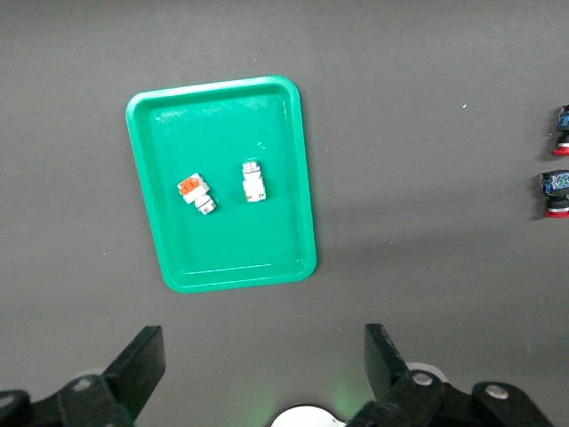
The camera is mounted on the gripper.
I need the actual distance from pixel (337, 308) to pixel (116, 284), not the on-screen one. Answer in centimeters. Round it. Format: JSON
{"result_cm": 41}
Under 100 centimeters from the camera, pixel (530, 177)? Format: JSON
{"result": true}
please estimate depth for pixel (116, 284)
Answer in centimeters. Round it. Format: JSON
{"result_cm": 62}
